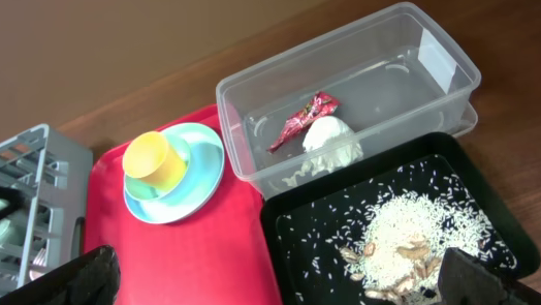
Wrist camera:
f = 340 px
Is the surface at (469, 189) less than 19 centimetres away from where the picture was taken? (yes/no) No.
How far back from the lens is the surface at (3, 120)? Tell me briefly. The surface at (3, 120) sits about 71.3 centimetres away.
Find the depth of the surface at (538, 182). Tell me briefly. It's roughly 39.1 centimetres from the lens.
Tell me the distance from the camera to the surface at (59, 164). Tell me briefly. Somewhere near 57.4 centimetres.
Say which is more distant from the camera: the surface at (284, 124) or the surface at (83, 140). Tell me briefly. The surface at (83, 140) sits farther back.
